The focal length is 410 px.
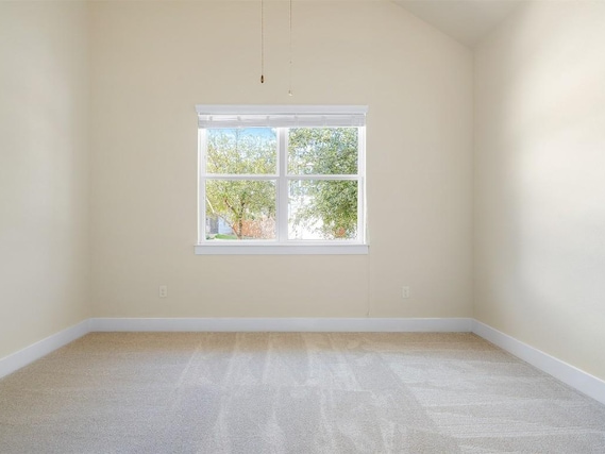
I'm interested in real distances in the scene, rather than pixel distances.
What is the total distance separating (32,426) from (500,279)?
11.7 ft

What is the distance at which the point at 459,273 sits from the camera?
4152 millimetres

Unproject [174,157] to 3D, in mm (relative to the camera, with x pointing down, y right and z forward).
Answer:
(-683, -1263, 4025)

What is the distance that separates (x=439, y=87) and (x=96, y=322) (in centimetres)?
411

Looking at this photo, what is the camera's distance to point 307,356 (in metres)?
3.31

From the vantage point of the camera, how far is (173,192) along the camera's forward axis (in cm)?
403

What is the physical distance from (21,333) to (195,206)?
1.78 meters

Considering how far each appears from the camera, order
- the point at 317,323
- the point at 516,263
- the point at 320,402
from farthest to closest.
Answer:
the point at 317,323
the point at 516,263
the point at 320,402

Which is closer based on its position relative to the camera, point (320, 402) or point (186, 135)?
point (320, 402)

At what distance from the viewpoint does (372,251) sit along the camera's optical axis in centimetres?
412

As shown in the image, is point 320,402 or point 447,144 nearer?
point 320,402

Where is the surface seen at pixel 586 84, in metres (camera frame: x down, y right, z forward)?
(-0.90, 1.79, 2.68)

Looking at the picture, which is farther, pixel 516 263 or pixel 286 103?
pixel 286 103

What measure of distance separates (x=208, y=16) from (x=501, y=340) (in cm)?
407

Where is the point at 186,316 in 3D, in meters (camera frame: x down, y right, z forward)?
(0.89, -1.15, 4.04)

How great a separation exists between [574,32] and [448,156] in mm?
1515

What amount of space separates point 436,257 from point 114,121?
3456mm

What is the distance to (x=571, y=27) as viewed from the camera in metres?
2.82

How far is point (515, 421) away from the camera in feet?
7.51

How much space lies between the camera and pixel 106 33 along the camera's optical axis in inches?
157

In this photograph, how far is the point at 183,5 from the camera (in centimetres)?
402

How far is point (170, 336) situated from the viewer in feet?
12.6

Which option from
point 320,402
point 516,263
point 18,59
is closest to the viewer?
point 320,402
